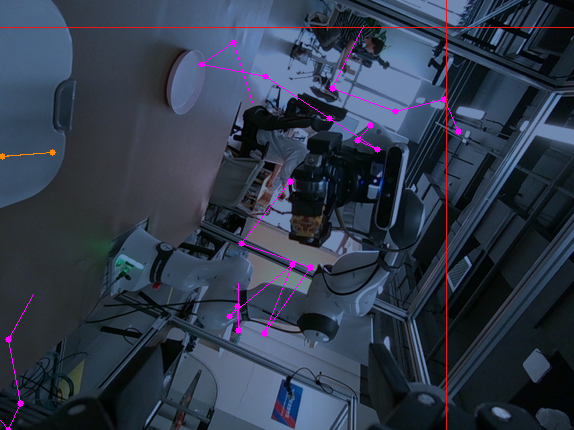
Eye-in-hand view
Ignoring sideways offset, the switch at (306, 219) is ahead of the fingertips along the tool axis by 29.9 centimeters.
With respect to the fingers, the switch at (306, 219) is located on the right.
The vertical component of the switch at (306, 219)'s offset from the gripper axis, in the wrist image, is 3.5 centimeters up.
